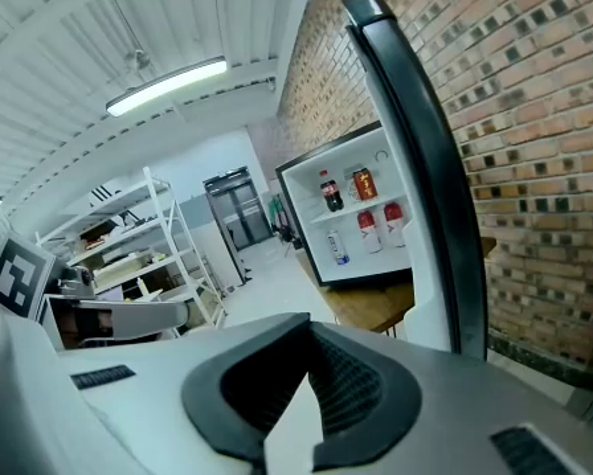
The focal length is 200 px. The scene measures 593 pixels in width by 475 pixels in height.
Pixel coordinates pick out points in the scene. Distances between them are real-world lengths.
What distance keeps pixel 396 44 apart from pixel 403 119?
5.6 cm

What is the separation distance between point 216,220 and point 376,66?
12.173 feet

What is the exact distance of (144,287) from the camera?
6.200 feet

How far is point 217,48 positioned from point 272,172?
3.327 m

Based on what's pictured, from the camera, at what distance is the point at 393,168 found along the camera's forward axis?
65.9 cm

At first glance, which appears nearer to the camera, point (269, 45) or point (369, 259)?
point (369, 259)

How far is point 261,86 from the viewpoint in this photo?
241.9cm

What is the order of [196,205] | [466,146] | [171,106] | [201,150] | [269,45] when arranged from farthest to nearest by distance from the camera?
[201,150], [196,205], [171,106], [269,45], [466,146]

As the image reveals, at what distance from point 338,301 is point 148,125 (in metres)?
3.317

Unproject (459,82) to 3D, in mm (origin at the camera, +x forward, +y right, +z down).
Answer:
(459, 594, -550)

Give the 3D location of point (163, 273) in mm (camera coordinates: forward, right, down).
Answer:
(2966, -2144, 618)

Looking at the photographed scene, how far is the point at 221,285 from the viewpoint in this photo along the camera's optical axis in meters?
3.518

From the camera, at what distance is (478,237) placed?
11.2 cm

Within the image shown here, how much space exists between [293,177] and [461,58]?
0.771 metres

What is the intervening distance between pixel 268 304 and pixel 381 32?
270.7cm

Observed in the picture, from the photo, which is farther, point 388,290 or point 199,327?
point 199,327

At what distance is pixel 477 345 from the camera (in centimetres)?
13.4

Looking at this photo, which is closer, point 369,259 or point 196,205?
point 369,259

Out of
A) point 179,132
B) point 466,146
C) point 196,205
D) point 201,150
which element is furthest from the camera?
point 201,150

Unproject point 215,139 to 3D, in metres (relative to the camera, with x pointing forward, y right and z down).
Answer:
(4.631, -2.144, -2.470)

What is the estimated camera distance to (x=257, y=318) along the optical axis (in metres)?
2.318

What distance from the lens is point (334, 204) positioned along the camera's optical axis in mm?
733

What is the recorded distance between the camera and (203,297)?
7.613ft
